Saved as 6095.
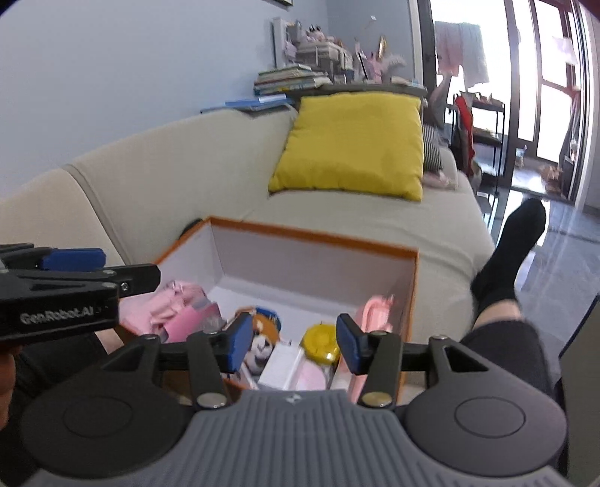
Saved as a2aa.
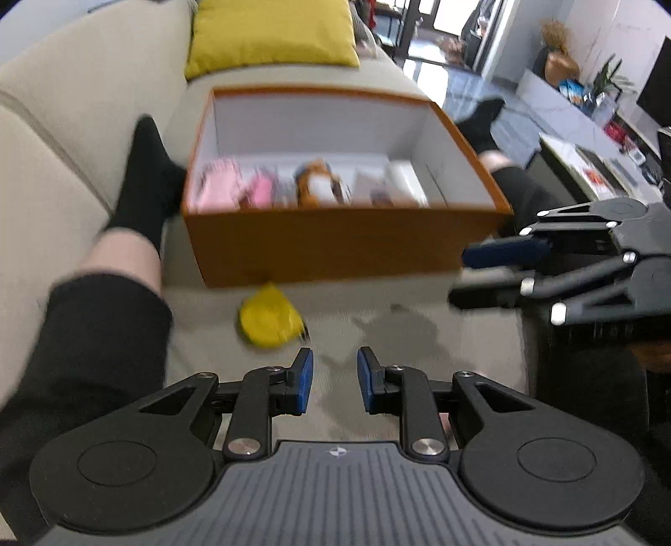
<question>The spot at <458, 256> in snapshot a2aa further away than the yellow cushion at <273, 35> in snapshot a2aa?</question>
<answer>No.</answer>
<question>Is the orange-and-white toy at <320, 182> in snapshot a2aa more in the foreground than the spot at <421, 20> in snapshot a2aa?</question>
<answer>Yes.</answer>
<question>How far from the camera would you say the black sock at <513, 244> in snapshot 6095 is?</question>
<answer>From the lens, the black sock at <513, 244> in snapshot 6095 is about 351 mm away.</answer>
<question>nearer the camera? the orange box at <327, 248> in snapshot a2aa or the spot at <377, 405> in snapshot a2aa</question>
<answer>Of the orange box at <327, 248> in snapshot a2aa and the spot at <377, 405> in snapshot a2aa, the shallower in depth is the spot at <377, 405> in snapshot a2aa.</answer>
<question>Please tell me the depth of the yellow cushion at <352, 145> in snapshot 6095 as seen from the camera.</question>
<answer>The distance from the camera to the yellow cushion at <352, 145> in snapshot 6095 comes out to 772 mm.</answer>
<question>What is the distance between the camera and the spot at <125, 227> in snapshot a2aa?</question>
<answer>The spot at <125, 227> in snapshot a2aa lies at roughly 281 mm from the camera.</answer>
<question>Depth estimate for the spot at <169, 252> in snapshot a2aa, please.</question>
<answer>Relative to the camera, the spot at <169, 252> in snapshot a2aa sits at a depth of 336 mm.</answer>
